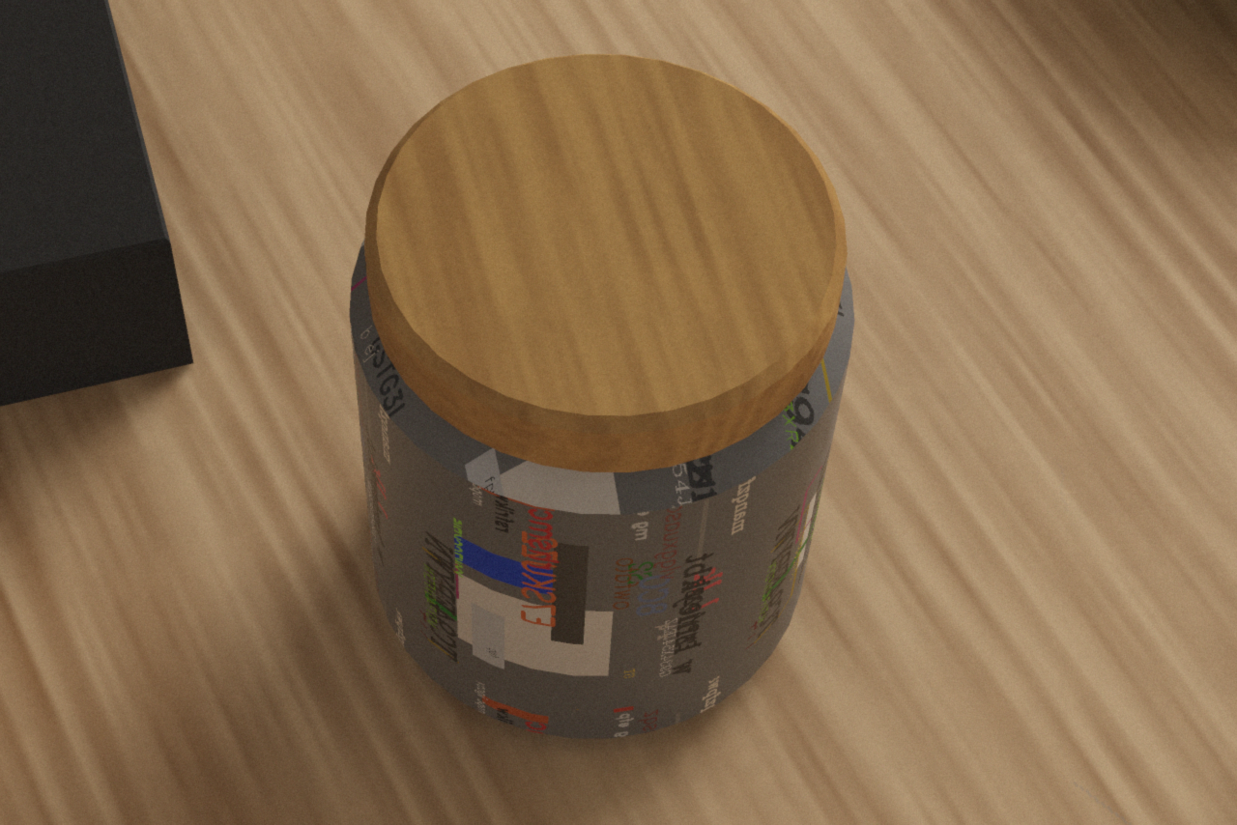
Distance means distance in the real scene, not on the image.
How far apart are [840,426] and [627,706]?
0.293 ft

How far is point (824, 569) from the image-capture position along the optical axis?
0.468 metres

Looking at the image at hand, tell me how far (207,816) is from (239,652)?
34mm

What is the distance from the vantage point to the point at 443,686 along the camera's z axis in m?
0.443

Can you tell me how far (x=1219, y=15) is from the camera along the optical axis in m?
0.557

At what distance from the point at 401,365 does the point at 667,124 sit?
0.202 feet

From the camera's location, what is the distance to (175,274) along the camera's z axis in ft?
1.521

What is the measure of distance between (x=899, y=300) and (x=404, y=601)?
13.8 cm

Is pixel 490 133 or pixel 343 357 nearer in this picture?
pixel 490 133

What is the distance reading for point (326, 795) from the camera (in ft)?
1.432

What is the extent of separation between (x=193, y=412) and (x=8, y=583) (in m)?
0.052

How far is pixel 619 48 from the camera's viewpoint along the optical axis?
1.785 ft

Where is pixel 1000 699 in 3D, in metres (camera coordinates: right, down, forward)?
(0.074, 0.055, 0.453)

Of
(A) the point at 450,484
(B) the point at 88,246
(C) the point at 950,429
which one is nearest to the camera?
(A) the point at 450,484

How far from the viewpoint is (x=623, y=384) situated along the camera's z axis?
0.362 metres

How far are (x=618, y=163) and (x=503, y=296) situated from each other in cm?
3.3

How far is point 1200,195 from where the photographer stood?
52.6 cm

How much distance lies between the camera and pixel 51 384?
0.480 metres

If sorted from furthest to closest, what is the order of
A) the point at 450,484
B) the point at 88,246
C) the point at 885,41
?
1. the point at 885,41
2. the point at 88,246
3. the point at 450,484

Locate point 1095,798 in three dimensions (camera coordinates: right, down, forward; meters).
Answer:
(0.090, 0.073, 0.442)

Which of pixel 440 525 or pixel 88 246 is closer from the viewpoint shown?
pixel 440 525

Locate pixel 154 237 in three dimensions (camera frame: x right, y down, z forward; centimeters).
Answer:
(-9.0, -3.4, 45.5)
